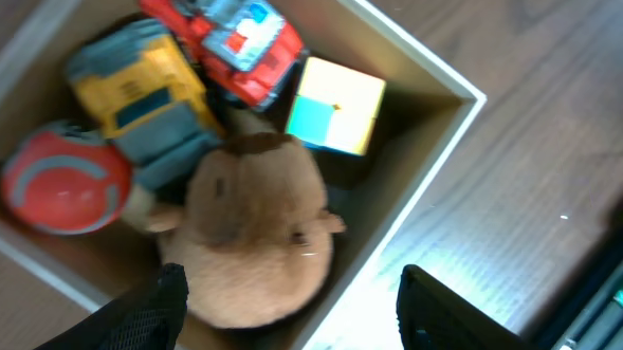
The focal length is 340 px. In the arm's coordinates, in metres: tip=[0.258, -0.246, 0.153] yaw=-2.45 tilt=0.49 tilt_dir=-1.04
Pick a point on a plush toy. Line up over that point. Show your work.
Plush toy: pixel (248, 241)
Where the gripper would land: (272, 237)
Error right in the image: about -0.010 m
Error up in the image: about -0.002 m
Image right, in the arm's axes = (cos(yaw), sin(yaw)) = (cos(-2.45), sin(-2.45)) = (-0.770, -0.638)
Image up, in the arm's axes = (-sin(yaw), cos(yaw)) = (0.638, -0.770)
Move = error right * image right + error up * image up = -0.010 * (-0.770, -0.638) + (-0.002) * (0.638, -0.770) = (0.006, 0.008) m
Goal = tip + move = (0.258, -0.246) + (0.006, 0.008) = (0.264, -0.238) m
Length of the move = sqrt(0.006^2 + 0.008^2) = 0.010 m
Lined up before the move (within 0.02 m)? 0.010 < 0.02, so yes
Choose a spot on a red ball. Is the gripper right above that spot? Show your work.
Red ball: pixel (67, 172)
Where the gripper would land: (272, 237)
Error right in the image: about -0.097 m
Error up in the image: about 0.029 m
Image right, in the arm's axes = (cos(yaw), sin(yaw)) = (cos(-2.45), sin(-2.45)) = (-0.770, -0.638)
Image up, in the arm's axes = (-sin(yaw), cos(yaw)) = (0.638, -0.770)
Move = error right * image right + error up * image up = -0.097 * (-0.770, -0.638) + 0.029 * (0.638, -0.770) = (0.093, 0.040) m
Goal = tip + move = (0.258, -0.246) + (0.093, 0.040) = (0.351, -0.206) m
Length of the move = sqrt(0.093^2 + 0.040^2) = 0.101 m
Lined up (within 0.02 m)? 0.101 >= 0.02, so no
